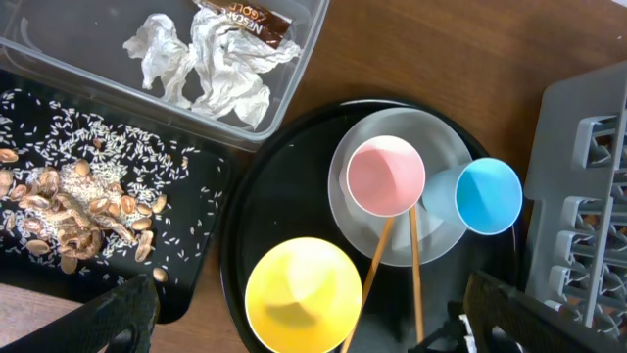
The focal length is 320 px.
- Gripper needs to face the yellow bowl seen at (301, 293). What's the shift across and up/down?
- left by 15 millimetres and down by 206 millimetres
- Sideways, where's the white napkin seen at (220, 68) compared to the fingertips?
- left by 101 millimetres
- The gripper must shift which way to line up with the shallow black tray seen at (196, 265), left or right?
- left
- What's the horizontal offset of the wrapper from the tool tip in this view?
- left by 72 millimetres
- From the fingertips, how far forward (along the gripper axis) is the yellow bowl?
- 196 millimetres
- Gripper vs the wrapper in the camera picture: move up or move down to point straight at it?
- up
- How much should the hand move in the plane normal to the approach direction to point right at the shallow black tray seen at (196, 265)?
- left by 130 millimetres and down by 169 millimetres
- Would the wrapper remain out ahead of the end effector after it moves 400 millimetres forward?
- no
